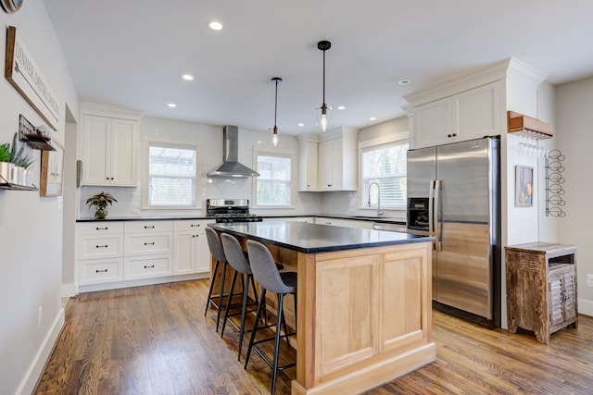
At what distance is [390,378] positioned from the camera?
2.18 meters

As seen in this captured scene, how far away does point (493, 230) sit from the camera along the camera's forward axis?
3.13m

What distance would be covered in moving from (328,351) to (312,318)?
26 cm

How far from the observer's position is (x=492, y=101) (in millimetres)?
3191

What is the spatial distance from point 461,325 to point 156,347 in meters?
2.87

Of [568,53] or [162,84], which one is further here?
[162,84]

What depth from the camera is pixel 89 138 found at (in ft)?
14.4

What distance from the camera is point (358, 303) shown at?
6.76 ft

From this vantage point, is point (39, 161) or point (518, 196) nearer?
point (39, 161)

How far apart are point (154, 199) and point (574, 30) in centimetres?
537

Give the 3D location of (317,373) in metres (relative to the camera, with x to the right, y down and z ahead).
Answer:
(0.12, 1.04, 1.89)

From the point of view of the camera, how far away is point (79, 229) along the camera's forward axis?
416 centimetres

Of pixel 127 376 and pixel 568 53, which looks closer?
pixel 127 376

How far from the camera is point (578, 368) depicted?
2330mm

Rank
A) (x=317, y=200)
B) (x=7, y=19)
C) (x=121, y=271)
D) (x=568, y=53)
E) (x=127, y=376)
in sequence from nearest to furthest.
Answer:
1. (x=7, y=19)
2. (x=127, y=376)
3. (x=568, y=53)
4. (x=121, y=271)
5. (x=317, y=200)

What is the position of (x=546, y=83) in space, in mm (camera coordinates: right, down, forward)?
(2800, -1278, 3582)

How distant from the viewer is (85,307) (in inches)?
143

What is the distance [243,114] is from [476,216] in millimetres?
3454

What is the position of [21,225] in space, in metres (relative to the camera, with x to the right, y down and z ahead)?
(-1.60, 0.16, 1.86)

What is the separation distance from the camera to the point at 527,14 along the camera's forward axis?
229 cm

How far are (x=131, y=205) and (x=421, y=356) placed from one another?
4478 millimetres

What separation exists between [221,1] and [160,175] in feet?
11.9

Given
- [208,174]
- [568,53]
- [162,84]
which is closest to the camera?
[568,53]
